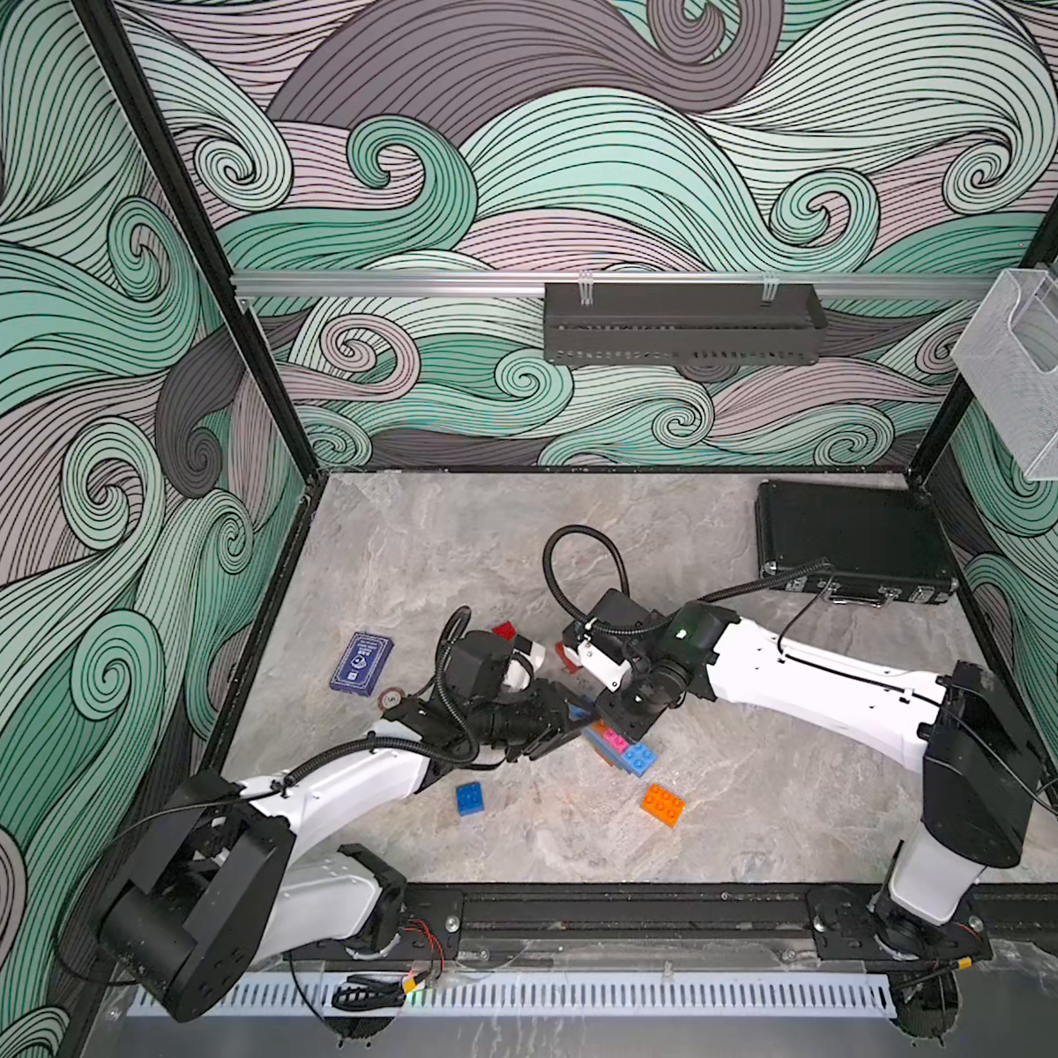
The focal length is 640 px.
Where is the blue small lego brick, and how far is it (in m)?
(471, 800), 0.835 m
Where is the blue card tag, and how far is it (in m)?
(359, 669), 0.945 m
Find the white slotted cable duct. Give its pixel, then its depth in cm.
(781, 990), 71.5 cm
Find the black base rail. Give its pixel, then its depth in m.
(526, 919), 0.771 m
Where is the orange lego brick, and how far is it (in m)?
(658, 801), 0.828 m
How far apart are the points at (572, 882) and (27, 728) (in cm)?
61.2
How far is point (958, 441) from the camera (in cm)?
116.4
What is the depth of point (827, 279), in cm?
97.6
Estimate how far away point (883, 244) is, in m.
0.944
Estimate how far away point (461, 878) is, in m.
0.788
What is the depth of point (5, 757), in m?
0.628
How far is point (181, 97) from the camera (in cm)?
79.2
